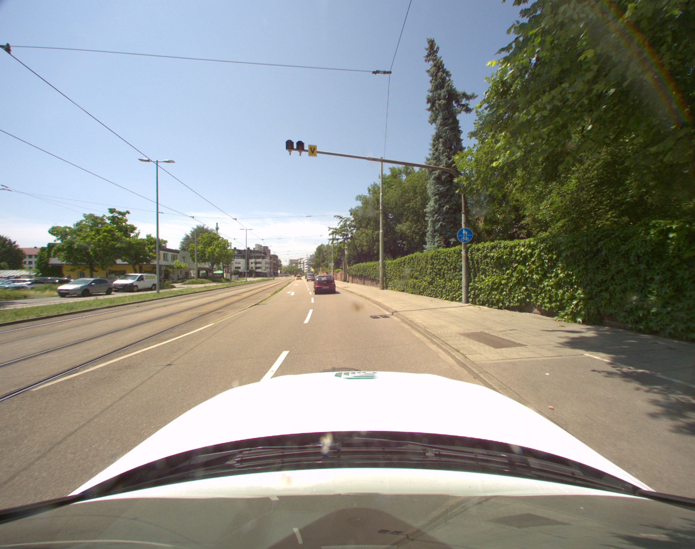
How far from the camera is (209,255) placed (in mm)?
55797

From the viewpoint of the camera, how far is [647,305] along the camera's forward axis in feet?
16.9

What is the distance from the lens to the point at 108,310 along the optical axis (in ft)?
39.0

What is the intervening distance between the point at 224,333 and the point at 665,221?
32.8ft

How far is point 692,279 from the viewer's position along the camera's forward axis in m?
4.60

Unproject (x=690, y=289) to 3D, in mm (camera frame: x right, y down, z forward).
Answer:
(5868, 284, 4514)

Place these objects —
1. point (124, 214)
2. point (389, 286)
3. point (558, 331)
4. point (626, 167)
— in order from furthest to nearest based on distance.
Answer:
point (124, 214), point (389, 286), point (558, 331), point (626, 167)

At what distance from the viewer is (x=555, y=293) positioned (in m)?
7.03

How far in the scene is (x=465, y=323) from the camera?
6.93 metres

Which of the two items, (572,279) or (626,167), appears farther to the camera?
(572,279)

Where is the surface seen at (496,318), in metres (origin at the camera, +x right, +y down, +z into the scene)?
(4.16, 1.30, 7.48)

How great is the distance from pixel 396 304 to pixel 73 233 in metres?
41.3

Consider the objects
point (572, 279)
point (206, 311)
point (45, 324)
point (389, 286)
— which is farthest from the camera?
point (389, 286)

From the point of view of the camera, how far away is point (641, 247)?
5.02 meters

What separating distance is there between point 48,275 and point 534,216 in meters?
69.2

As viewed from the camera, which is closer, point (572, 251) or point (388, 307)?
point (572, 251)

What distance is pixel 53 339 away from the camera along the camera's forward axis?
6580mm

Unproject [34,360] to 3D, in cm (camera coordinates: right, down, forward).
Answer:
(-608, 165, 498)

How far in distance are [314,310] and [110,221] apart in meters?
33.8

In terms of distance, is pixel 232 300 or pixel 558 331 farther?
pixel 232 300

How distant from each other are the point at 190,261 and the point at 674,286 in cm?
6728

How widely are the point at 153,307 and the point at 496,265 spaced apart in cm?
1604

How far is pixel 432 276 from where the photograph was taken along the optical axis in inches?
531
